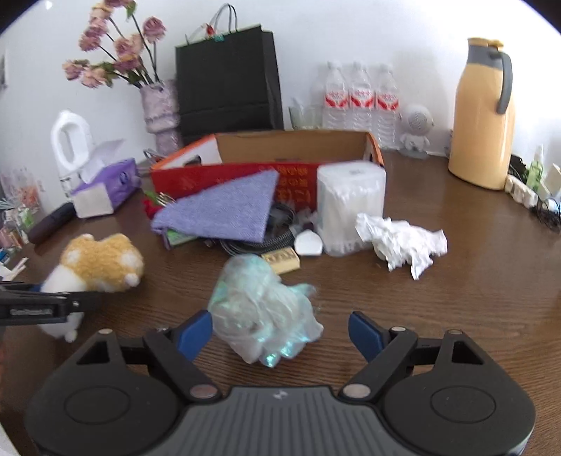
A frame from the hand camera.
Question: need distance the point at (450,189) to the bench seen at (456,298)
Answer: 28.6 cm

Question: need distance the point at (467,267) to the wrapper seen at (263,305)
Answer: 22.8 cm

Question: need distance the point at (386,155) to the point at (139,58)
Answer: 66.9 cm

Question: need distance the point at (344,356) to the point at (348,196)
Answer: 13.5 cm

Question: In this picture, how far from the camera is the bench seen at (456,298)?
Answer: 19.7 cm

